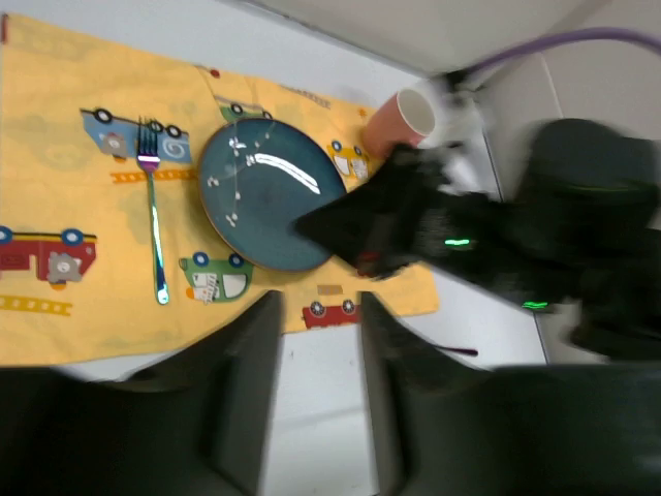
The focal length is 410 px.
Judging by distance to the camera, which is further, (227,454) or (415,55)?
(415,55)

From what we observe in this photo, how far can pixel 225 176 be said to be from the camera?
491 millimetres

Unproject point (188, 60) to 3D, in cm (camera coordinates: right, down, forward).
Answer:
(-19.0, -25.4, 52.6)

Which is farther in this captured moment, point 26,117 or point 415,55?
point 415,55

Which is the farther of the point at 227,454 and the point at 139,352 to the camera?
the point at 139,352

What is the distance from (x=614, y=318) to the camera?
0.23 meters

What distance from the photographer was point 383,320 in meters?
0.11

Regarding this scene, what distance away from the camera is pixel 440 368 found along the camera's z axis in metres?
0.08

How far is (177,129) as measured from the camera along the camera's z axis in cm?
48.7

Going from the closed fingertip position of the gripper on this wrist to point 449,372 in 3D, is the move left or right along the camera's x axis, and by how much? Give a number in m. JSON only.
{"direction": "right", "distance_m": 0.027}

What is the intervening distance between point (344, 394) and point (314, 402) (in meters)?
0.05

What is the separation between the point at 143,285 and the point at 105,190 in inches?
4.26

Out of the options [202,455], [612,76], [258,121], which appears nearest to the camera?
[202,455]

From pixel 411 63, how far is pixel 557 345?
0.66 meters

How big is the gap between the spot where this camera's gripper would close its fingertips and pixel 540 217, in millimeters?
134

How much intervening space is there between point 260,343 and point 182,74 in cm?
50.6

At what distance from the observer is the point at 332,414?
49.5 centimetres

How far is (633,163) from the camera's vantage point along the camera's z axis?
0.631 feet

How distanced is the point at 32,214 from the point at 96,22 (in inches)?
9.92

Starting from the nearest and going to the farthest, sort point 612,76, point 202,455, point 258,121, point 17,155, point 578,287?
point 202,455, point 578,287, point 17,155, point 258,121, point 612,76

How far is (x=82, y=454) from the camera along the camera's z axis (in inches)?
1.59

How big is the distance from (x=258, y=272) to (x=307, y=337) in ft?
0.33

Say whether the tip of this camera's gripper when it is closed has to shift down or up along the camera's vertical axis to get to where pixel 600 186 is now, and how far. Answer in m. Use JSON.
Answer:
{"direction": "up", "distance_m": 0.047}

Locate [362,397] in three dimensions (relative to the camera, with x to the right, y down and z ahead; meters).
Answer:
(0.037, 0.187, 0.527)

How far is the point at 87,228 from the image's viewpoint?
1.315 ft

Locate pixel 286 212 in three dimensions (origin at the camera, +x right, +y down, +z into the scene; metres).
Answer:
(-0.062, -0.055, 0.535)

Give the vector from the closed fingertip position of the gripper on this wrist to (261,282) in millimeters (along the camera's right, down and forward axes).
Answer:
(-81, 19, 344)
